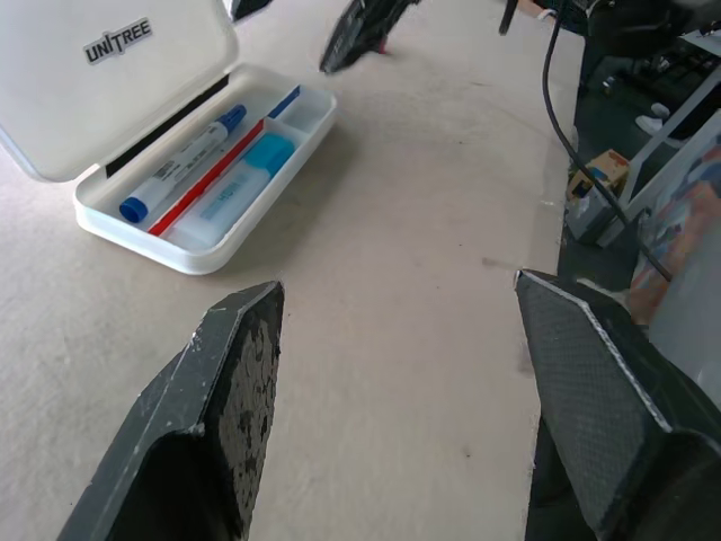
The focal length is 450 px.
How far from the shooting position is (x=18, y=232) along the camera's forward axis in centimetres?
21.9

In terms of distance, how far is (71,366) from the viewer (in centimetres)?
18.5

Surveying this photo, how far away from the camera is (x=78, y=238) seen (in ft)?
0.74

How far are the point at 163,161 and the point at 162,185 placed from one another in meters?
0.02

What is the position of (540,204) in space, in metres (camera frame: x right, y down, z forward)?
(0.140, -0.053, 0.349)

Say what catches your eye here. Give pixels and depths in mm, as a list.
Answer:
- blue-capped white marker (180, 166): 275 mm
- light blue cap (270, 151): 299 mm

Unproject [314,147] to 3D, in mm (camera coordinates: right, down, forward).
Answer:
(-33, -90, 322)

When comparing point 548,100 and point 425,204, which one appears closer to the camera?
point 425,204

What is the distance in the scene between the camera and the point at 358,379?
214mm

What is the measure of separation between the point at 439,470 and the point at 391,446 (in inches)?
0.92

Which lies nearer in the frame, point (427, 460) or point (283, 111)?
point (427, 460)

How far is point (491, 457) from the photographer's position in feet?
0.67

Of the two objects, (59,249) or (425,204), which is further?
(425,204)

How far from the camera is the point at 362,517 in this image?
0.573ft

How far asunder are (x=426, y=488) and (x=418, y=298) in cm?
10.3

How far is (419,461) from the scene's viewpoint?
195 mm

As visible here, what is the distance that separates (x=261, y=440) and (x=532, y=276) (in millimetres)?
65

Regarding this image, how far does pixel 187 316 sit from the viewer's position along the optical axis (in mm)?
214
